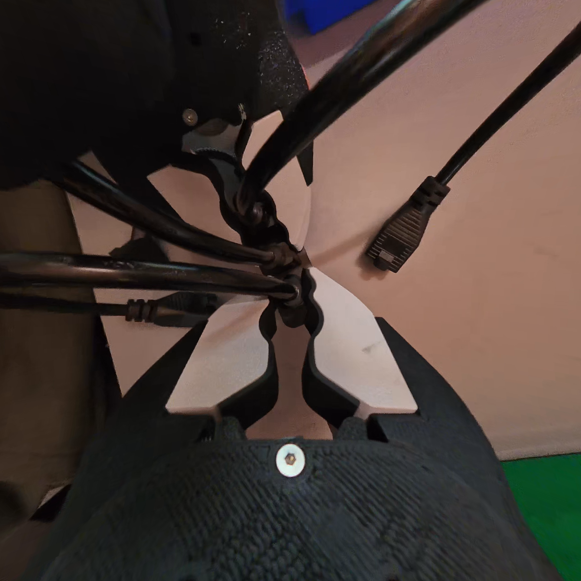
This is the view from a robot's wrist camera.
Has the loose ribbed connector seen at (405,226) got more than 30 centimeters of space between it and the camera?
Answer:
no
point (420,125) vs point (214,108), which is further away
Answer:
point (420,125)
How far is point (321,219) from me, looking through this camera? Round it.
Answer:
21 centimeters
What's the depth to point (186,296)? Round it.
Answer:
21 centimeters
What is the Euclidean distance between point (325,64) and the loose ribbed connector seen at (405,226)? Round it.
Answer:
16 centimeters
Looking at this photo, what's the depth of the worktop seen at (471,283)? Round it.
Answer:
19 centimeters
